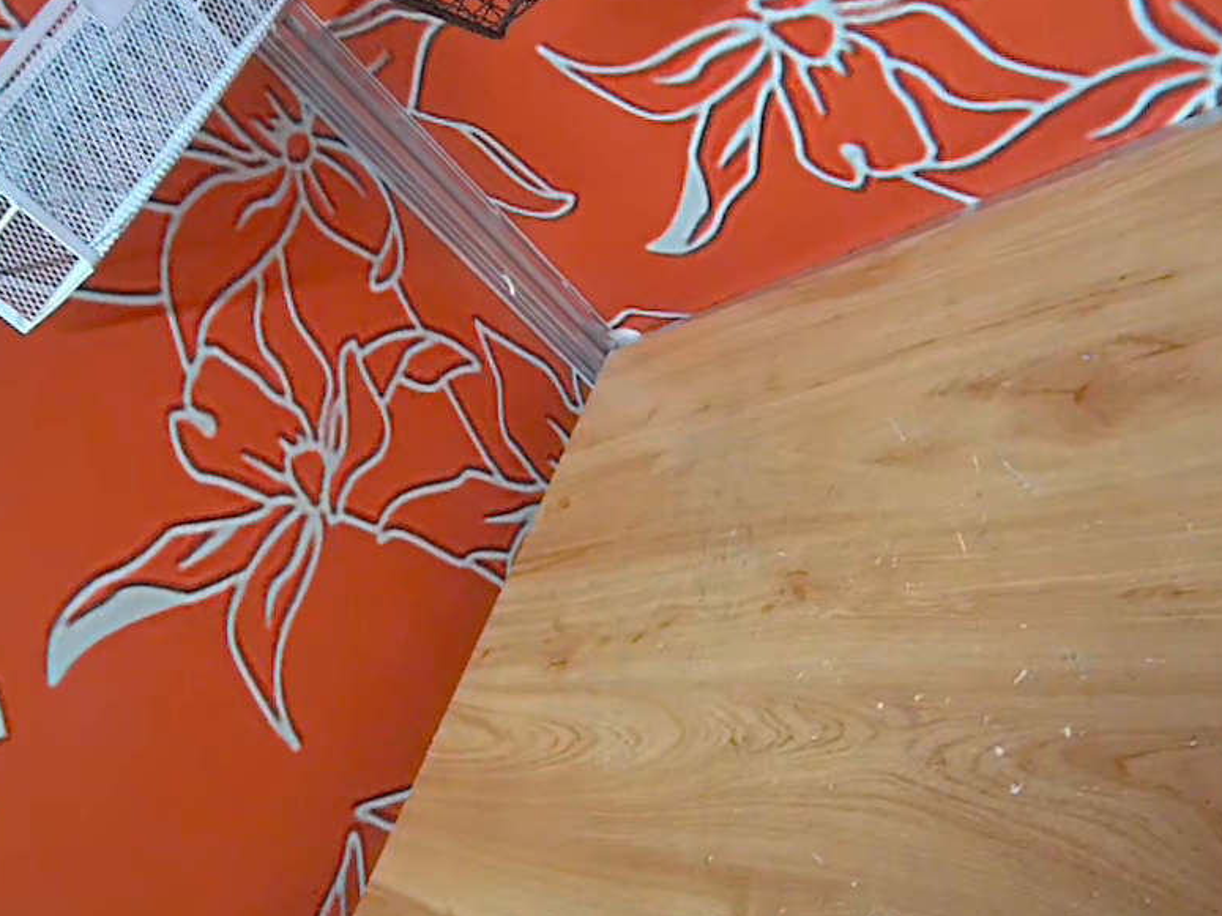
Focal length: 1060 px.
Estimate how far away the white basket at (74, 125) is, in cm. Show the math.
Actual span ≈ 10.2 cm
Opposite edges: (36, 15), (191, 139)
Span in pixels = √((191 − 36)² + (139 − 15)²) = 198 px
Distance from the camera = focal length × actual span / span in pixels = 1060 × 10.2 / 198 = 54.6 cm
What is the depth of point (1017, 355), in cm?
53.4
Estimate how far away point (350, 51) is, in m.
0.78
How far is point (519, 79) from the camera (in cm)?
74.1
